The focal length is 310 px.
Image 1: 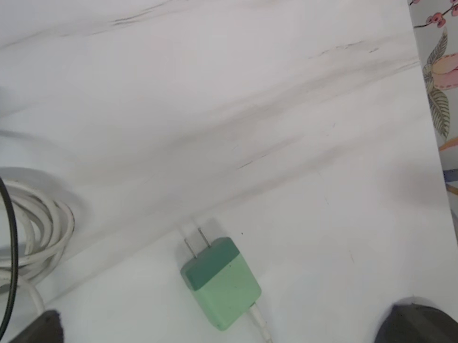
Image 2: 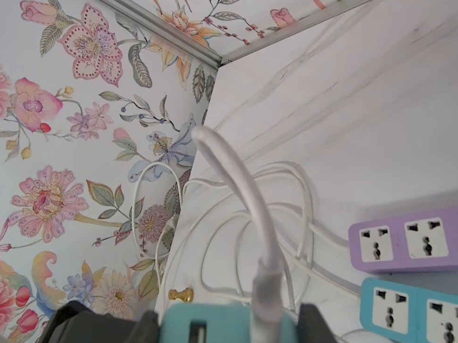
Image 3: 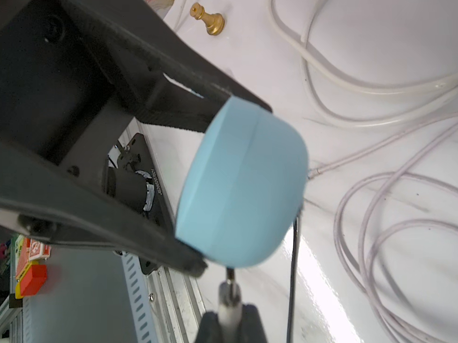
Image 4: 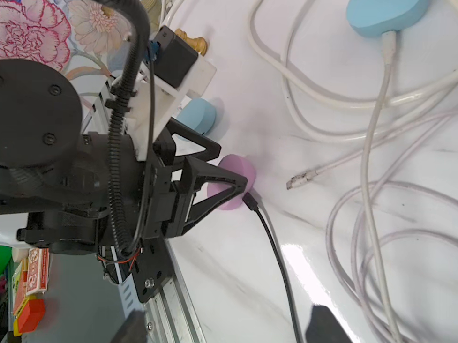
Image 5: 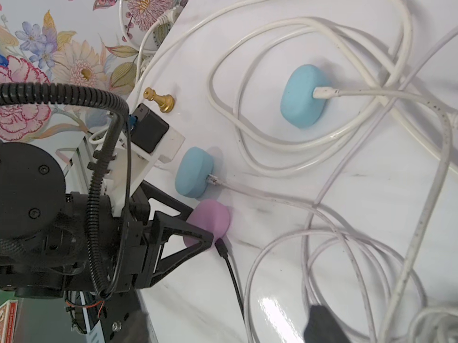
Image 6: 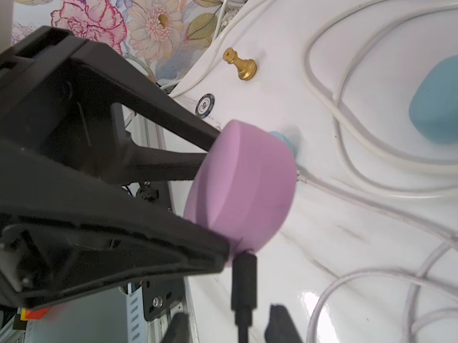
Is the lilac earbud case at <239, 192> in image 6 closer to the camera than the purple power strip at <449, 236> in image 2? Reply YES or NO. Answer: YES.
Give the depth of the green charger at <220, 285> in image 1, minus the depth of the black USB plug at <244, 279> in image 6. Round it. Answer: 12 centimetres.
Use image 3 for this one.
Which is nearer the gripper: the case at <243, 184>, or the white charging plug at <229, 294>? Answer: The white charging plug.
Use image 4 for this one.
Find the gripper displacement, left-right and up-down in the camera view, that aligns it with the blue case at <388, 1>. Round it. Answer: Right 14 centimetres, up 8 centimetres.
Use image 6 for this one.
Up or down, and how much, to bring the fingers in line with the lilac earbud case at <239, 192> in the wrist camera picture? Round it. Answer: Up 4 centimetres.
